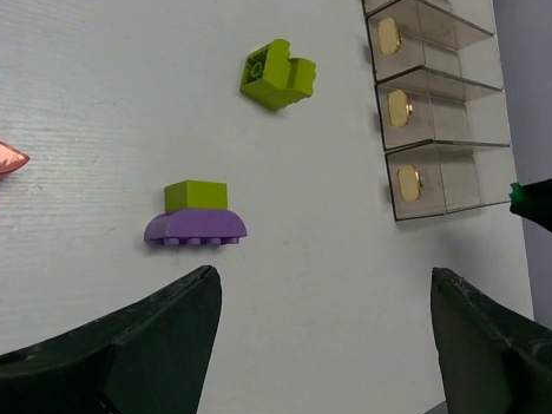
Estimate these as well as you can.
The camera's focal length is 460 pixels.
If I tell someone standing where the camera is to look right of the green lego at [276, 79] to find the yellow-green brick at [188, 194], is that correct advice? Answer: no
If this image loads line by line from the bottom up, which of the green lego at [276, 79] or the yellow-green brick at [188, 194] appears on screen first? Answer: the yellow-green brick
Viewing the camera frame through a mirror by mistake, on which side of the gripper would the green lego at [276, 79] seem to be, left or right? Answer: right
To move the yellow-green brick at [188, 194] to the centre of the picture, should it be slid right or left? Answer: right
